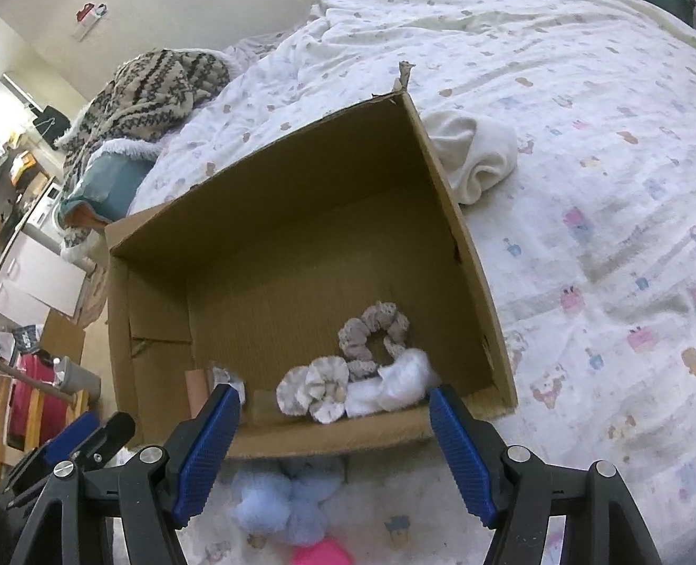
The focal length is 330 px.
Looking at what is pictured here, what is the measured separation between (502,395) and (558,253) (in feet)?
0.483

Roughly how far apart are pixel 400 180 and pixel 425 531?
0.261 meters

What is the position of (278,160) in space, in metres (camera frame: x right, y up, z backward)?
(-0.046, 0.082, -0.203)

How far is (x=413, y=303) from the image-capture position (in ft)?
0.786

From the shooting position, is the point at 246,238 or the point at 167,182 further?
the point at 167,182

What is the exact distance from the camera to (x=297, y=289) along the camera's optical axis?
277mm

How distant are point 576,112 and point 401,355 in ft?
1.121

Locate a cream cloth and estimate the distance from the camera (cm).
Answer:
[474, 155], 24.0 cm

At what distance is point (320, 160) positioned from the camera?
0.213 meters

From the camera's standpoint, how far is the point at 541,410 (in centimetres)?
16.6

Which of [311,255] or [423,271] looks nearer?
[423,271]

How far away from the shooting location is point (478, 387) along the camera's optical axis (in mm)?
201

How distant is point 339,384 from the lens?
21.9cm

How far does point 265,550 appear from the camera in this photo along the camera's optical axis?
0.188 metres

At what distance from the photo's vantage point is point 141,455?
0.213 ft

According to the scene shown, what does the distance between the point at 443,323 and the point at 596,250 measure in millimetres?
144

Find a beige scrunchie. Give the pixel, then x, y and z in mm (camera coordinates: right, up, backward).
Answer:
[316, 389], at (-22, -75, -219)

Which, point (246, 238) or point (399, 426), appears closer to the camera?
point (399, 426)

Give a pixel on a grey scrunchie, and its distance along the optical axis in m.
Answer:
[374,337], 0.237 m

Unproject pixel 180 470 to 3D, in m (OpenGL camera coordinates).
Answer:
(-0.042, -0.047, -0.064)

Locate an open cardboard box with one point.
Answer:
(472,268)
